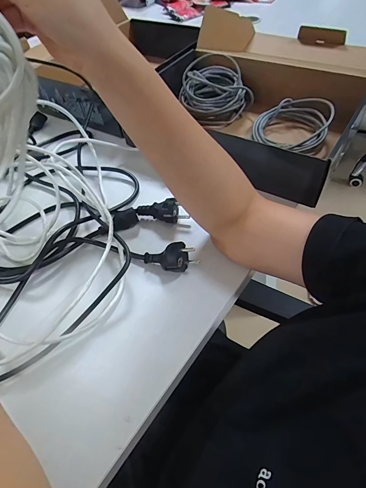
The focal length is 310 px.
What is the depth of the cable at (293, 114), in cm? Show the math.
Edges: (252, 125), (329, 125)
Actual size ≈ 12.6 cm
Size in the image = 329 - 252 = 77 px
Distance from the camera = focal length · actual size / size in the image = 310 · 12.6 / 77 = 50.7 cm
